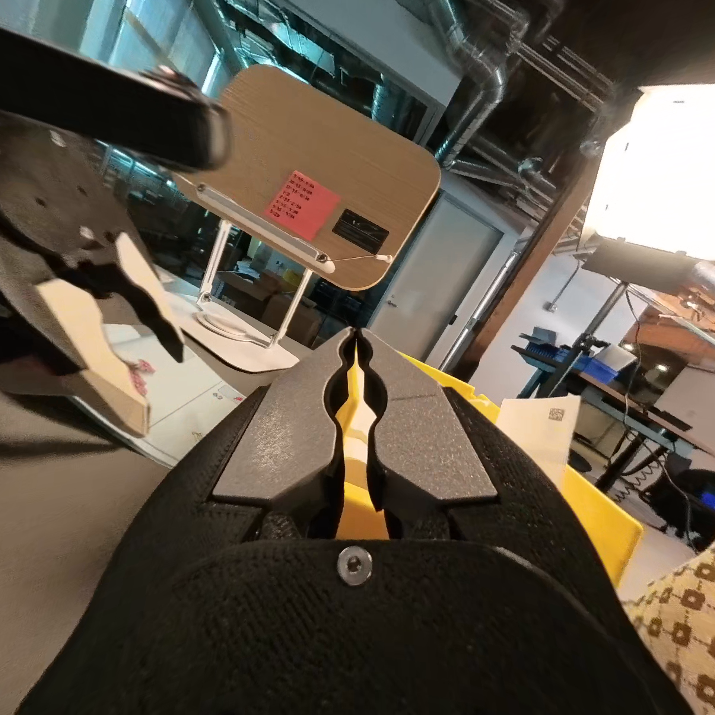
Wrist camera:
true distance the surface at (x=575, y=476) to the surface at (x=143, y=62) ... 5.45 m
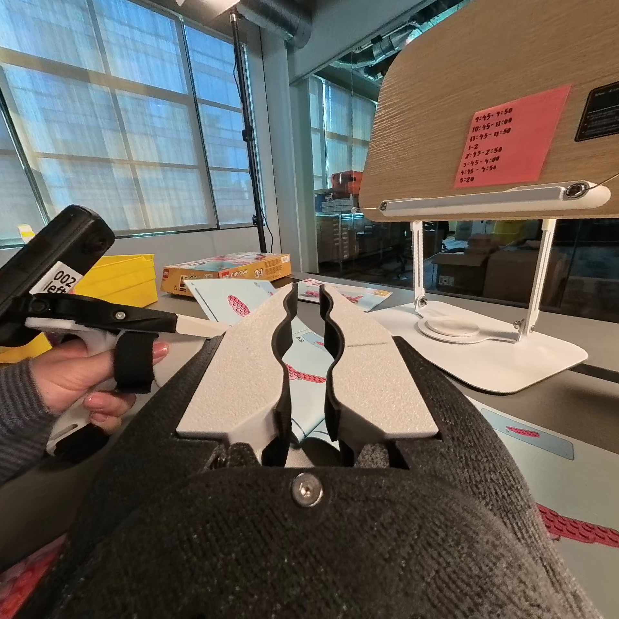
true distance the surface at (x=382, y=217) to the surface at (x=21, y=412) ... 0.41 m
